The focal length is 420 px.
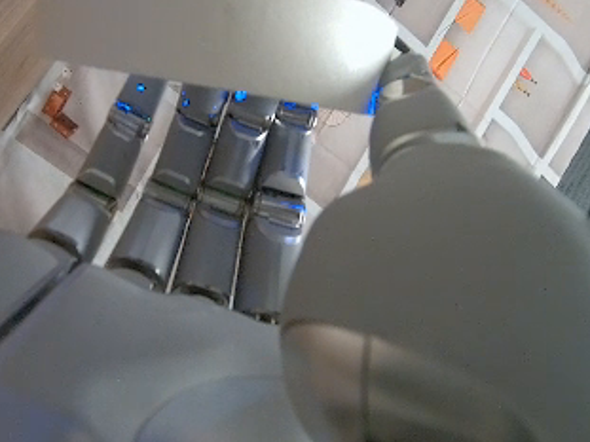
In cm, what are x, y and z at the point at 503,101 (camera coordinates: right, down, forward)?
(37.4, -20.8, 85.5)

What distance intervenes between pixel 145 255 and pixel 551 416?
0.301ft

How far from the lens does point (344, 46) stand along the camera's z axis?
0.098 metres

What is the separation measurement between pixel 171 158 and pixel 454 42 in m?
0.804

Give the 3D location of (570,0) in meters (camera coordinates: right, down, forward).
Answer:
(0.509, -0.391, 0.891)

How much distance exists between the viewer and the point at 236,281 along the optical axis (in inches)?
4.76

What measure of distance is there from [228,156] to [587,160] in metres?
2.113

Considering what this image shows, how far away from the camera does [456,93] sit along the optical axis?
818mm

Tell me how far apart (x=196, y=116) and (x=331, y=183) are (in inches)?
24.38

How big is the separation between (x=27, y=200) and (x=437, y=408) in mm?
659

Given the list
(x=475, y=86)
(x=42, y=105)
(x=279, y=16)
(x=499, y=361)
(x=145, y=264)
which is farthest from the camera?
(x=475, y=86)

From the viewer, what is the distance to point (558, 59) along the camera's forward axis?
892 millimetres

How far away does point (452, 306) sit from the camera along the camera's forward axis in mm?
52

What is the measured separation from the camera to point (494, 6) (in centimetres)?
83.3

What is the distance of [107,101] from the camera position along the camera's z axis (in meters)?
0.594

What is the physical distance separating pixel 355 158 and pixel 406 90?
66.1 cm

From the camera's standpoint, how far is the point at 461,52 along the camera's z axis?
32.14 inches

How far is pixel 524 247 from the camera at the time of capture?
2.17 inches

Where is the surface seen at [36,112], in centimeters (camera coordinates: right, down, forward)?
(-38.1, -14.7, 55.7)

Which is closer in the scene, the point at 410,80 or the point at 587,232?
the point at 587,232

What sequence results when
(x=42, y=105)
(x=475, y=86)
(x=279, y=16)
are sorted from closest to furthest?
1. (x=279, y=16)
2. (x=42, y=105)
3. (x=475, y=86)

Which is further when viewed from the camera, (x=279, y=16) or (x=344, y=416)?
(x=279, y=16)

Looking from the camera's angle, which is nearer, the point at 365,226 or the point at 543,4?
the point at 365,226
